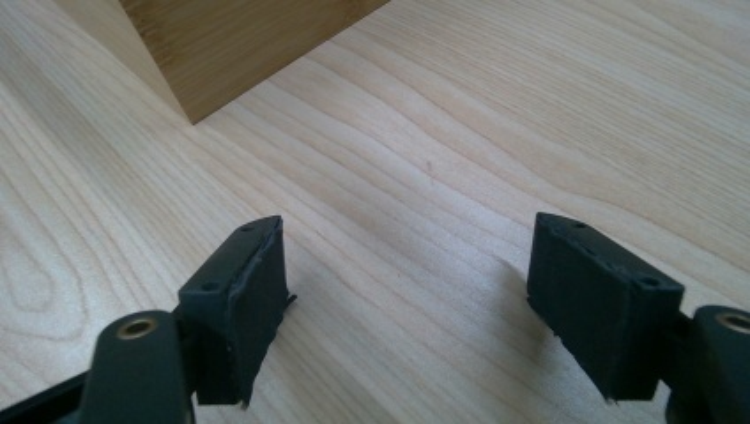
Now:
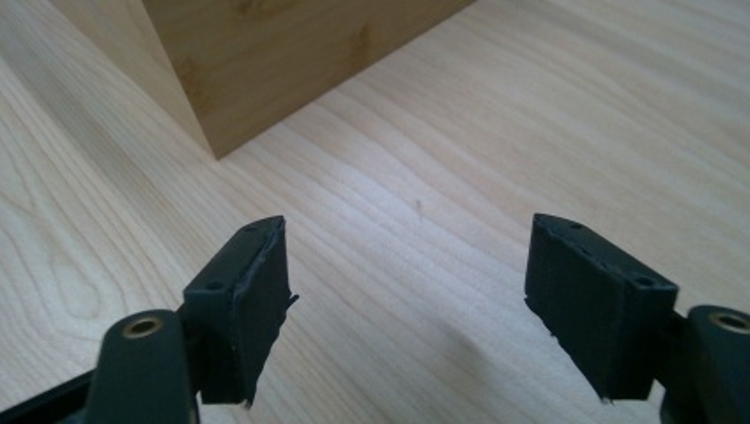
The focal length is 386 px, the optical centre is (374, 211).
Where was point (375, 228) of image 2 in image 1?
[378, 195]
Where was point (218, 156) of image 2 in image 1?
[194, 120]
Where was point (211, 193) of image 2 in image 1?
[185, 162]
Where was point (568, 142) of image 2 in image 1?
[606, 88]
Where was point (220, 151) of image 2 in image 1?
[196, 114]
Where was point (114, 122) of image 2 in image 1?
[76, 88]
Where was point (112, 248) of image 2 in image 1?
[69, 228]
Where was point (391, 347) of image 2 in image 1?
[401, 335]
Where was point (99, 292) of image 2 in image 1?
[53, 279]
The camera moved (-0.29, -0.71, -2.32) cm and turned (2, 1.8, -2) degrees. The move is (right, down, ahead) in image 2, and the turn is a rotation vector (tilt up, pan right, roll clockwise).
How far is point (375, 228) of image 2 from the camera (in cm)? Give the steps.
In image 1: (378, 195)
Lens distortion: small
Corrected for the turn = (378, 195) rotated by (-2, -1.8, 2) degrees = (366, 208)
Shift in y = 208 - 228 = -20 px
Pixels from centre = 208 - 211 = -3 px
Depth = (focal length × move down - pixels from centre × move ahead) / shift = (386 × (-0.71) - (-3) × (-2.32)) / (-20) = (-274.06 - 6.96) / (-20) = -281.02 / (-20) = 14.1 cm
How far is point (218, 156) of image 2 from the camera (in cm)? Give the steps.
In image 1: (194, 120)
Lens distortion: small
Corrected for the turn = (194, 120) rotated by (-2, -1.8, 2) degrees = (184, 126)
Shift in x = 184 - 218 = -34 px
Pixels from centre = 184 - 374 = -190 px
Depth = (focal length × move right - pixels from centre × move ahead) / shift = (386 × (-0.29) - (-190) × (-2.32)) / (-34) = (-111.94 - 440.8) / (-34) = -552.74 / (-34) = 16.3 cm
